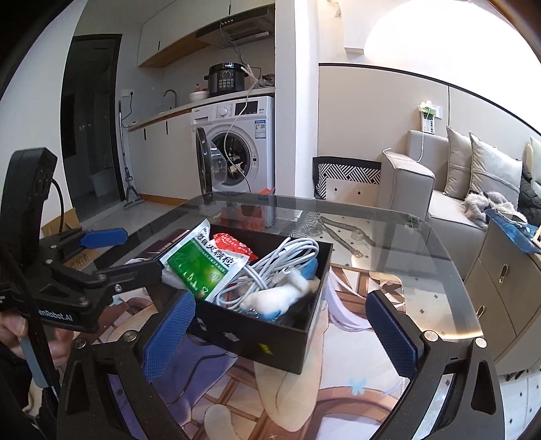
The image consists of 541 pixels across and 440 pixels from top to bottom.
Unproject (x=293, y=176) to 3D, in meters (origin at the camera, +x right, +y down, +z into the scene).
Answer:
(0.075, -0.338, 1.179)

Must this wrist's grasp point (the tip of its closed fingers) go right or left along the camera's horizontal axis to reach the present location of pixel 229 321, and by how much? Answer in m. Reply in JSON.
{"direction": "left", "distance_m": 0.041}

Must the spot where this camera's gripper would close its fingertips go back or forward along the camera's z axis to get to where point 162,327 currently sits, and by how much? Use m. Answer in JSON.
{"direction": "back", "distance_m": 0.058}

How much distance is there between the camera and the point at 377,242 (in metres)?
0.402

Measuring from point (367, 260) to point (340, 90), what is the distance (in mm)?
1477

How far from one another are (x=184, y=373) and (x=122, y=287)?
112 mm

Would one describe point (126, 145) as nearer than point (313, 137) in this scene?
No

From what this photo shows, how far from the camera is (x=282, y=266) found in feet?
0.630

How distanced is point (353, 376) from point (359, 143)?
1583 millimetres

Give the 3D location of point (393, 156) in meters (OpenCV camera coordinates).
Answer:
(0.653, -0.447, 1.009)

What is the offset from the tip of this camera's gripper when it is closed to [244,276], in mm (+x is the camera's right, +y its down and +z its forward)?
(-35, 2, 60)

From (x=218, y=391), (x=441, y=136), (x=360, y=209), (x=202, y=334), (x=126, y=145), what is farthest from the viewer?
(x=126, y=145)

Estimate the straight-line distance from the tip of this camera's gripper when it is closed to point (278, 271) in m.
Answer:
0.062

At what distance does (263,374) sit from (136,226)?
68.46 inches

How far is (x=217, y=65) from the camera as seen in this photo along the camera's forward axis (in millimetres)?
1024

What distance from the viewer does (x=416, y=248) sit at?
359 millimetres

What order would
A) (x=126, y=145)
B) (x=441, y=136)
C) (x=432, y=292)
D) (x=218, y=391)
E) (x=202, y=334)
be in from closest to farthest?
(x=218, y=391) → (x=202, y=334) → (x=432, y=292) → (x=441, y=136) → (x=126, y=145)

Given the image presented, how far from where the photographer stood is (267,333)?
5.44 inches

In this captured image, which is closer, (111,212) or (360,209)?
(360,209)

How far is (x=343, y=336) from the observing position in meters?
0.195

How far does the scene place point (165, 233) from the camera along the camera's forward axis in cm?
40.7

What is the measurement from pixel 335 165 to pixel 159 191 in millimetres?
1700

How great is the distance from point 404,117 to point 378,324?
163.5cm

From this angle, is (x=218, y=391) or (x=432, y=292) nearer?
(x=218, y=391)

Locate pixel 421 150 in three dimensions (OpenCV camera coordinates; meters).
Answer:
(0.969, -0.577, 1.104)

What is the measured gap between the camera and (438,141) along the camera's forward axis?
101.6 cm

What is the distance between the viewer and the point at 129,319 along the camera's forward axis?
0.200 m
